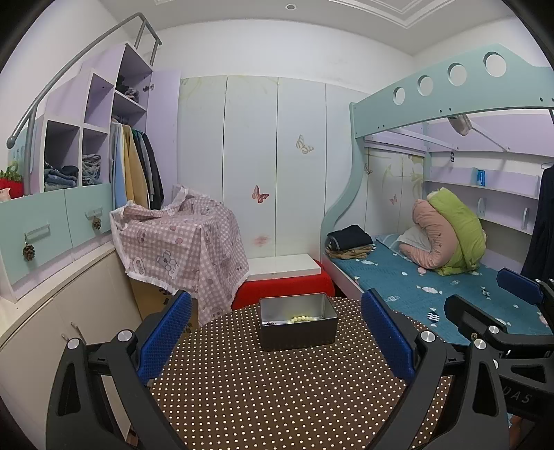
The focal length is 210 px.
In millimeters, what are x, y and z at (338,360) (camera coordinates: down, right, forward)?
(233, 112, 328)

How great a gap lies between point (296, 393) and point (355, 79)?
2154mm

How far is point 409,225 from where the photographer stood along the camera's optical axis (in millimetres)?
1912

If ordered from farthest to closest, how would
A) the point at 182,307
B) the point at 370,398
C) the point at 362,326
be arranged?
the point at 362,326 → the point at 370,398 → the point at 182,307

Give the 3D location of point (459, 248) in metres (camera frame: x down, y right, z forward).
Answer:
(0.109, 1.248, 1.071)

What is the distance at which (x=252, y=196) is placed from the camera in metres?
1.599

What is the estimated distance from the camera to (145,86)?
44.06 inches

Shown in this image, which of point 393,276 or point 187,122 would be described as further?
point 187,122

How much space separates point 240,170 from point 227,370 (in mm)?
1422

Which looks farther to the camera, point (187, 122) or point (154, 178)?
point (187, 122)

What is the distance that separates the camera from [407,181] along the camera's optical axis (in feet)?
5.872

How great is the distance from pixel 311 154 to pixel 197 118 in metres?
0.931

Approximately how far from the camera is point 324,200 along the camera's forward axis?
170.5 centimetres

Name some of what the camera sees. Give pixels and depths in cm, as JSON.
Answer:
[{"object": "round brown polka-dot counter", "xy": [277, 398], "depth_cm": 25.6}, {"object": "dark rectangular metal tin", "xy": [298, 325], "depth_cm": 35.3}]

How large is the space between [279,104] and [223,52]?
69.3 centimetres

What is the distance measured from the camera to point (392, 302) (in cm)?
94.7

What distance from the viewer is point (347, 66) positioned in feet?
4.736

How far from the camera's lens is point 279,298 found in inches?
17.23
